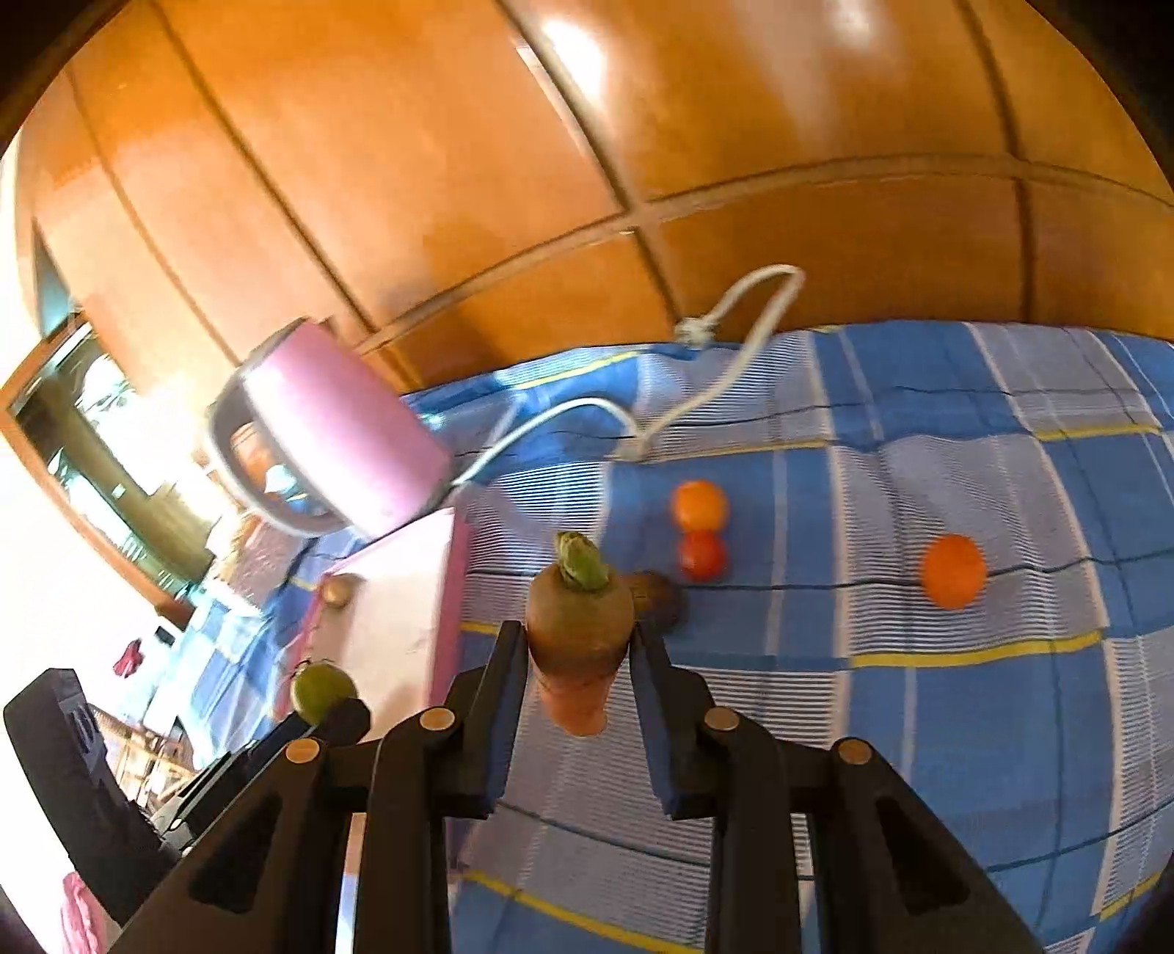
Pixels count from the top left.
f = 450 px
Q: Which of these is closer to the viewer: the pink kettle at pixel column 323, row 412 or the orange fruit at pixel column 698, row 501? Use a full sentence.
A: In this photo, of the pink kettle at pixel column 323, row 412 and the orange fruit at pixel column 698, row 501, the one closer to the camera is the orange fruit.
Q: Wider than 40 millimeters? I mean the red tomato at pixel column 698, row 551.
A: Nope
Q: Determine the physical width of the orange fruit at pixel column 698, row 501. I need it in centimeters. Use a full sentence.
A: Side to side, the width of the orange fruit at pixel column 698, row 501 is about 3.5 centimeters.
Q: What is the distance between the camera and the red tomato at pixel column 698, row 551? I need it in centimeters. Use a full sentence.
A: The estimated depth of the red tomato at pixel column 698, row 551 from the camera is 25.5 centimeters.
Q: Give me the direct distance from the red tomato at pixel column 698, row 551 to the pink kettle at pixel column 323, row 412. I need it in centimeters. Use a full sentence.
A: Taking depth into account, the red tomato at pixel column 698, row 551 and the pink kettle at pixel column 323, row 412 are 33.7 centimeters apart.
